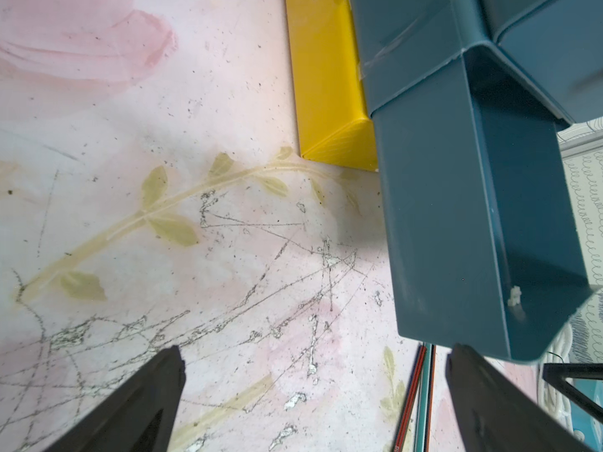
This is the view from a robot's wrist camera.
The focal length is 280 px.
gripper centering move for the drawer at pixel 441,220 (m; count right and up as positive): (+0.064, +0.016)
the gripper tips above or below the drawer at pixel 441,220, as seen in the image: below
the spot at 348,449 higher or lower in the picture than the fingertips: lower
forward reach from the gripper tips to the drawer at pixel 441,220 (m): 0.063
